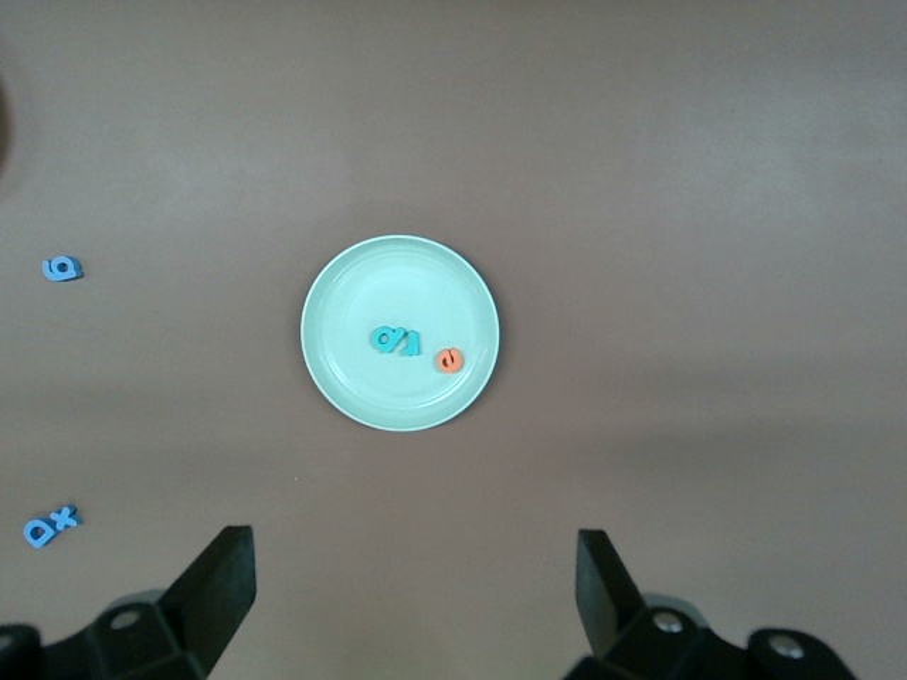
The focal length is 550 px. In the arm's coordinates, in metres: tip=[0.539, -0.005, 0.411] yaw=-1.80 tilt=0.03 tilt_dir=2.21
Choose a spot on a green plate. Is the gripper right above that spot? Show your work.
Green plate: pixel (355, 291)
Going straight down, the gripper lands at: (451, 343)
Gap right in the picture ≈ -0.097 m
Gap up in the picture ≈ 0.055 m
Picture right, in the arm's axes = (cos(yaw), sin(yaw)) = (cos(-1.80), sin(-1.80)) = (-0.227, -0.974)
Picture up, in the arm's axes = (-sin(yaw), cos(yaw)) = (0.974, -0.227)
Move = gap right · picture right + gap up · picture up = -0.097 · (-0.227, -0.974) + 0.055 · (0.974, -0.227) = (0.076, 0.082) m
Target = tip + move = (0.539, -0.005) + (0.076, 0.082) = (0.615, 0.077) m
Distance to move = √(0.076² + 0.082²) = 0.112 m
Lined up (within 0.02 m)? 0.112 ≥ 0.02, so no
